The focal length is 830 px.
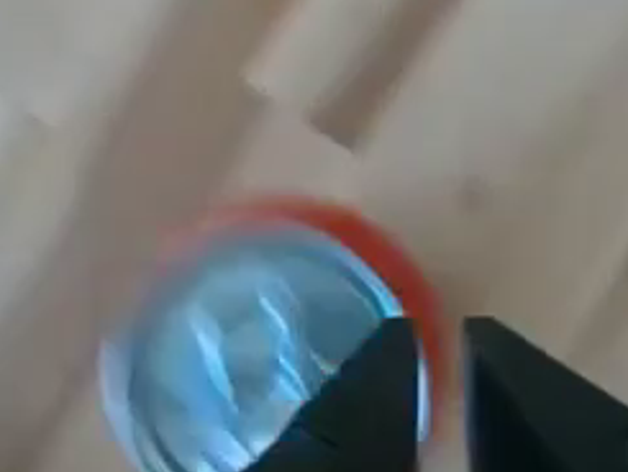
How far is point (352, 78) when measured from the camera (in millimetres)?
267

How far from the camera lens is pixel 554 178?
25.9 cm

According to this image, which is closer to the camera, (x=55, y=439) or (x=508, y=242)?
(x=508, y=242)

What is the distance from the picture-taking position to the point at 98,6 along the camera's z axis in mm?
278

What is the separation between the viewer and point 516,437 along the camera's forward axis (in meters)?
0.08

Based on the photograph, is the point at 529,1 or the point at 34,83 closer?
the point at 529,1

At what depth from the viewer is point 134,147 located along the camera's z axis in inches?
10.89

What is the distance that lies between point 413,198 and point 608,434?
196 mm

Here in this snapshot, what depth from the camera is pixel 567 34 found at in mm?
258

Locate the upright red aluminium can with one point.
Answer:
[229, 355]

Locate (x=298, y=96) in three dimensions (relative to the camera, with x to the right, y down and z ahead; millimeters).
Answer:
(-5, -45, 269)

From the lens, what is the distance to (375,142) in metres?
0.27

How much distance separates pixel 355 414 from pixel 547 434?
0.057 feet

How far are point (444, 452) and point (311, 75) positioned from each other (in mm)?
129

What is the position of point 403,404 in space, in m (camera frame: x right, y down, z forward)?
(0.009, 0.016, 0.078)

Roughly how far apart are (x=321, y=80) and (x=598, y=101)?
0.291ft

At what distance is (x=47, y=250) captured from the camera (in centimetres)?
28.1
